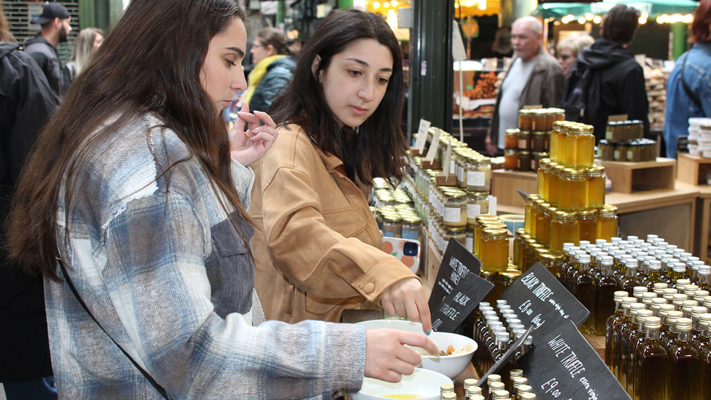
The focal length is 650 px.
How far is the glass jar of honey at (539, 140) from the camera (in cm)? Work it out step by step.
Opposite edges: (540, 131), (540, 152)
True size: about 13.1 cm
Size in pixels = 152 - 131 = 21 px
Distance from the camera = focal length * true size / size in pixels = 650 * 13.1 / 21 = 405.5 cm
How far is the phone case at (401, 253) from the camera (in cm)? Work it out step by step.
Opposite edges: (382, 249), (420, 249)
True size: about 16.0 cm
Size in pixels = 420 - 382 = 38 px
Distance from the camera = focal length * true size / size in pixels = 650 * 16.0 / 38 = 273.7 cm
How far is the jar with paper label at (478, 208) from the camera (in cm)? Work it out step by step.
Opposite edges: (472, 191), (472, 224)
True size: about 13.9 cm
Size in pixels = 224 - 191 = 33 px
Distance from the camera = focal length * true size / size in pixels = 650 * 13.9 / 33 = 273.8 cm
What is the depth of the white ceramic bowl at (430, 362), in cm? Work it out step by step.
Opposite edges: (358, 322), (469, 364)
True size: about 33.1 cm
Size in pixels = sqrt((469 - 358)^2 + (364 - 322)^2) = 119 px
Distance from the camera = focal length * true size / size in pixels = 650 * 33.1 / 119 = 180.8 cm
